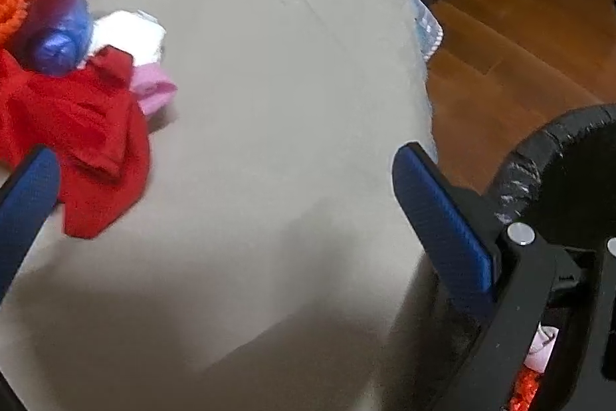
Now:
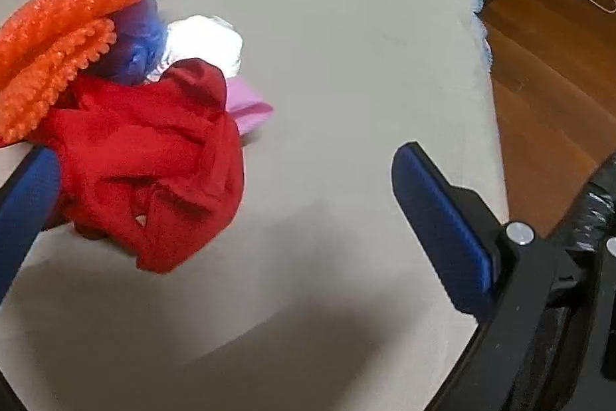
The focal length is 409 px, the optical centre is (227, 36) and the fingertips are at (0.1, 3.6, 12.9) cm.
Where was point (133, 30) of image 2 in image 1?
[57, 22]
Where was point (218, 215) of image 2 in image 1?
[126, 186]
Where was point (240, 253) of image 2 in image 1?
[158, 227]
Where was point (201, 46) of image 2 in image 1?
[119, 36]
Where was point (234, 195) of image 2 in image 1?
[140, 168]
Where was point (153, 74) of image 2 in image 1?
[81, 64]
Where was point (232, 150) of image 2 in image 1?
[133, 125]
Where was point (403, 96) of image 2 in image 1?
[323, 76]
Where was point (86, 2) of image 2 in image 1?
out of view
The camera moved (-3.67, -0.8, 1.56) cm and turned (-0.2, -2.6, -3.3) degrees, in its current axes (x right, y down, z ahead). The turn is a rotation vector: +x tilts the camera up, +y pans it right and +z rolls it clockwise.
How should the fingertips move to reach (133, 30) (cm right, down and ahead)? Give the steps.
Match in image 1: (57, 22)
Lens distortion: too large to triangulate
Estimated depth ≈ 20.3 cm
Right of the camera = (x - centre x) · depth / focal length = (133 - 227) · 20.3 / 409 = -4.7 cm
Down from the camera = (y - centre y) · depth / focal length = (30 - 36) · 20.3 / 409 = -0.3 cm
From the fingertips = (right, down, depth) - fingertips = (-4.7, -0.3, 20.3) - (0.1, 3.6, 12.9) = (-4.8, -3.9, 7.4) cm
Between the fingers? no
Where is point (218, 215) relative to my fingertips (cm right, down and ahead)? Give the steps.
Match in image 1: (126, 186)
Lens distortion: too large to triangulate
Estimated depth ≈ 16.2 cm
Right of the camera ≈ -0.4 cm
Down from the camera ≈ 7.6 cm
From the fingertips = (right, down, depth) - fingertips = (-0.4, 7.6, 16.2) - (0.1, 3.6, 12.9) = (-0.5, 4.0, 3.3) cm
Between the fingers? no
